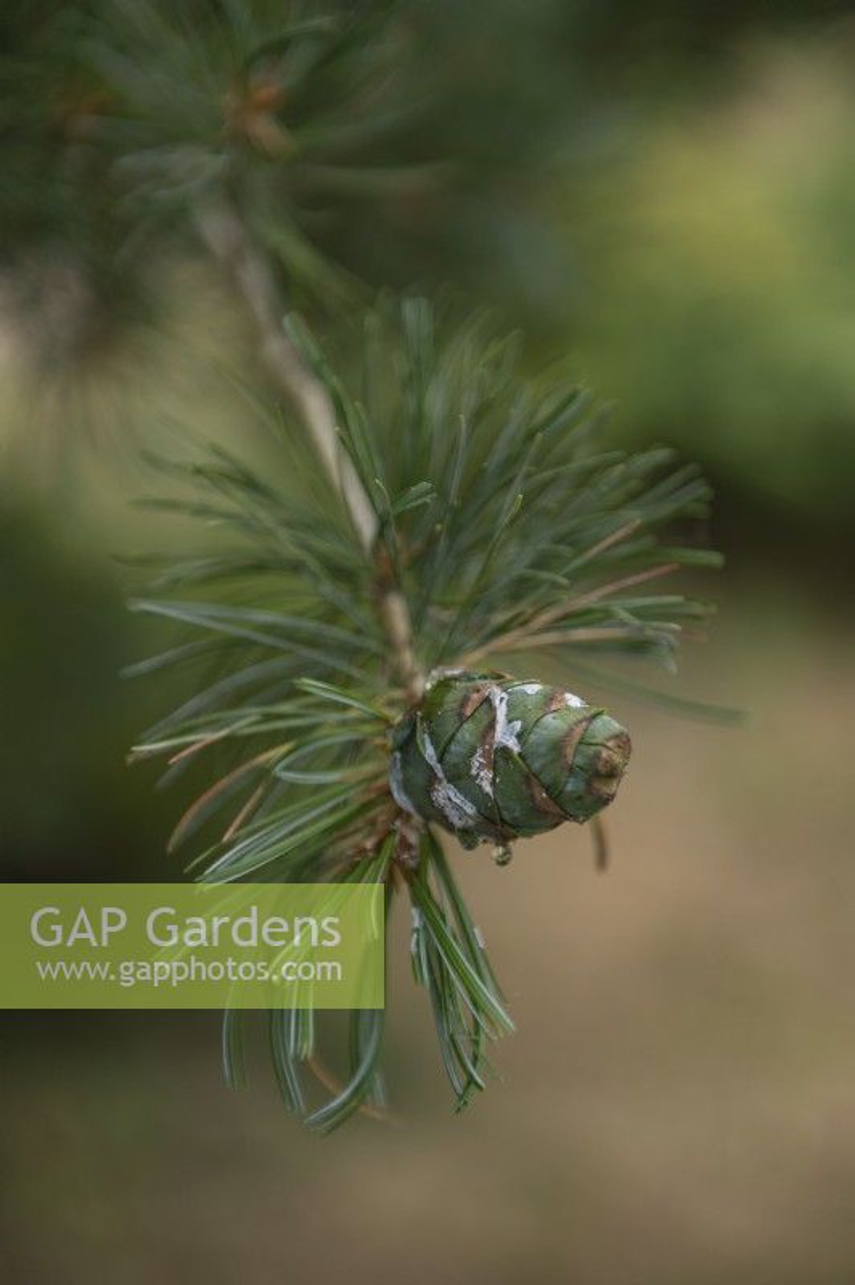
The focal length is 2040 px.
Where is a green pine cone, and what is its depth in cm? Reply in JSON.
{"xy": [503, 757], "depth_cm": 48.2}
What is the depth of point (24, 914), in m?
0.610
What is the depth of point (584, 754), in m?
0.472
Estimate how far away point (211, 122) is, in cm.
71.1
